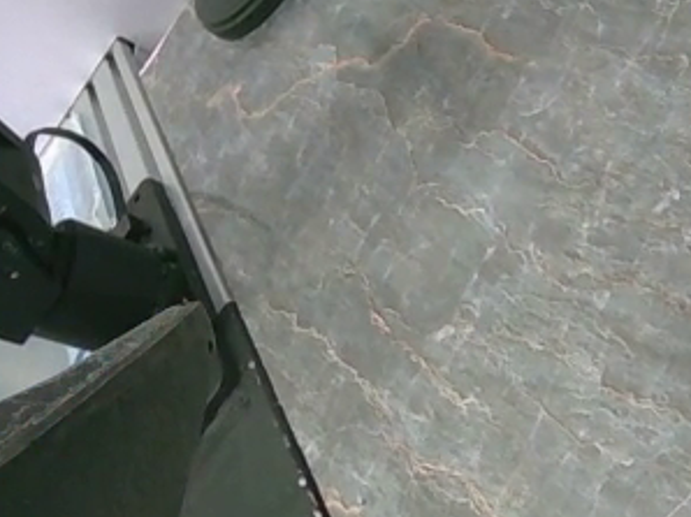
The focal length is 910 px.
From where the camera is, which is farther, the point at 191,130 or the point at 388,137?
the point at 191,130

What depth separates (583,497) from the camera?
278 millimetres

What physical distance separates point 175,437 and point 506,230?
0.736ft

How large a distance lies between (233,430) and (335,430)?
7.3cm

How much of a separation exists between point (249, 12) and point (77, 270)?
19.5cm

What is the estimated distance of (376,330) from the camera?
38.3 cm

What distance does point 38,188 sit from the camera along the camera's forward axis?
1.497ft

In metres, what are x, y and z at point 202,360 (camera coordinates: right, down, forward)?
(-0.022, 0.016, 0.153)

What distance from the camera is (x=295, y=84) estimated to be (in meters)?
0.508

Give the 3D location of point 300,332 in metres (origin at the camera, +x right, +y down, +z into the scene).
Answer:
(-0.019, 0.033, 0.424)

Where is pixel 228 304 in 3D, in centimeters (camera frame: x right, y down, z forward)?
(-5.8, 2.3, 47.8)

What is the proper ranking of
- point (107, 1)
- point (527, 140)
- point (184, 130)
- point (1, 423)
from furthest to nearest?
point (107, 1) → point (184, 130) → point (527, 140) → point (1, 423)

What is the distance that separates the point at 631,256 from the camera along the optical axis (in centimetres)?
29.3

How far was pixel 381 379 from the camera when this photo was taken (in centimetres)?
37.0

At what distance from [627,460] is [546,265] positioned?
3.11 inches

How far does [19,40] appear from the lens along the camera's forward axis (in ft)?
2.402

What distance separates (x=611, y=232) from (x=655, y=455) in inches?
3.08

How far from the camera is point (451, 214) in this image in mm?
371

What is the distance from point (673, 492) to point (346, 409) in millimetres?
156

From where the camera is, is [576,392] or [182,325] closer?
[182,325]

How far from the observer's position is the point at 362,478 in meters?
0.359

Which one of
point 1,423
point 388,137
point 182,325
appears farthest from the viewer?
point 388,137

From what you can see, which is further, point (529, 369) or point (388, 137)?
point (388, 137)
